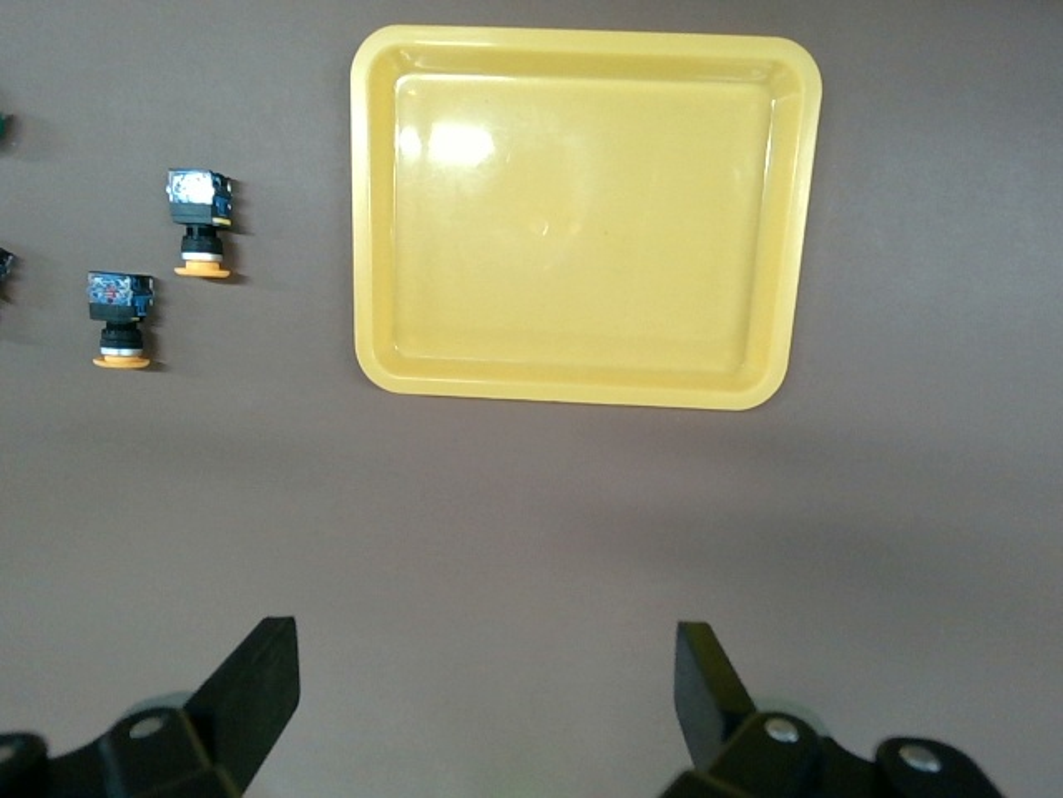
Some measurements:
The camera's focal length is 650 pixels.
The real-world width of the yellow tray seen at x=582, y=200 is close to 33 centimeters.
